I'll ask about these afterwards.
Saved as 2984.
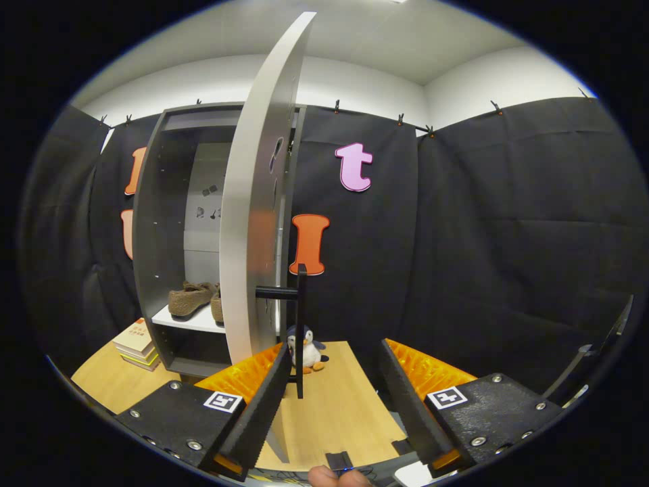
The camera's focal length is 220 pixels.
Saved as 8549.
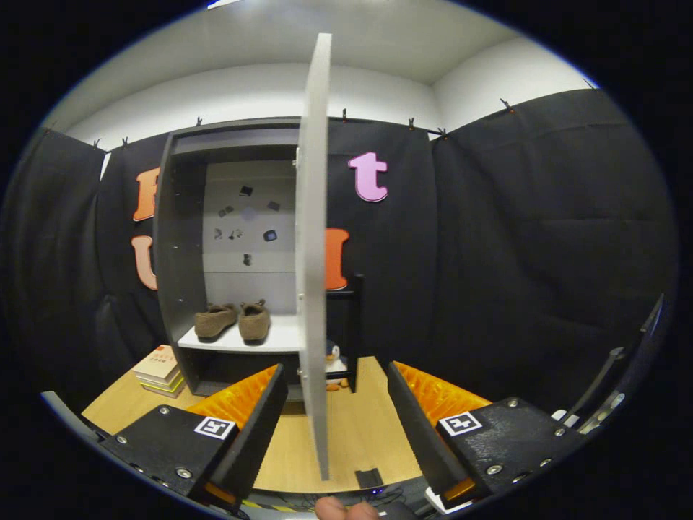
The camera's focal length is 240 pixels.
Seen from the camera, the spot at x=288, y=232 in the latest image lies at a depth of 73.7cm.
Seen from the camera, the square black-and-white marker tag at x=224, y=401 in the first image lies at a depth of 6.0cm.
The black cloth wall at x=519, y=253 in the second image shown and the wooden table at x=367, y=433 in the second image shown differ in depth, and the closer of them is the wooden table.
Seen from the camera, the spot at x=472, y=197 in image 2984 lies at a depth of 71.1cm.
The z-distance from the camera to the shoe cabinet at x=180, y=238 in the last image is 51.7cm.
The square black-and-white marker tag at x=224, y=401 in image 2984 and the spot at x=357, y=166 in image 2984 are 97.2cm apart.
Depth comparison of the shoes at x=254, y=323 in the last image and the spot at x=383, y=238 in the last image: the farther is the spot at x=383, y=238 in the last image.
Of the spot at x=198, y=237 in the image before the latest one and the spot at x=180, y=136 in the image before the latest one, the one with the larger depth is the spot at x=198, y=237 in the image before the latest one.
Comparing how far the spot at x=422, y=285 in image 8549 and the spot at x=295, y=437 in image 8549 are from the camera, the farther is the spot at x=422, y=285 in image 8549.
